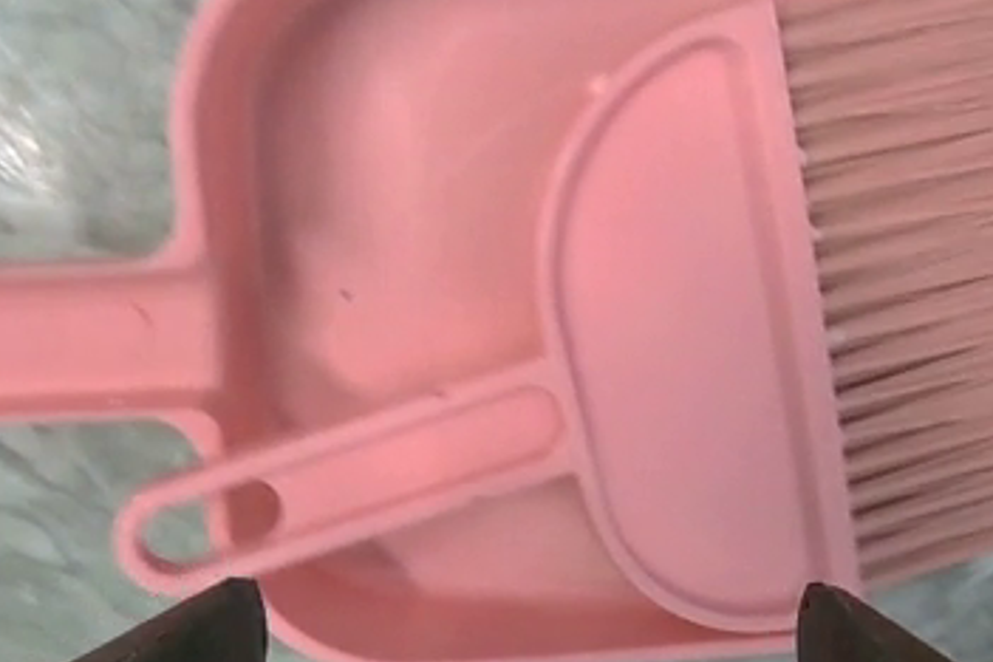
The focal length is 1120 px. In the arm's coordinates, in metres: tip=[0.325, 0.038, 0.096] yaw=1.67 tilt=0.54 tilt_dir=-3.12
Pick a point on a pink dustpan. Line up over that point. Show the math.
Pink dustpan: pixel (394, 60)
Spot straight below the gripper: (523, 474)
Offset right in the picture ≈ -0.022 m
Offset up in the picture ≈ 0.072 m
Picture right, in the arm's axes = (cos(yaw), sin(yaw)) = (cos(1.67), sin(1.67)) = (-0.099, 0.995)
Picture up, in the arm's axes = (-sin(yaw), cos(yaw)) = (-0.995, -0.099)
Move = offset right × picture right + offset up × picture up = -0.022 × (-0.099, 0.995) + 0.072 × (-0.995, -0.099) = (-0.069, -0.029) m
Goal = tip + move = (0.325, 0.038) + (-0.069, -0.029) = (0.256, 0.009) m
Length of the move = √((-0.069)² + (-0.029)²) = 0.075 m
Lined up already (within 0.02 m)? 0.075 ≥ 0.02, so no
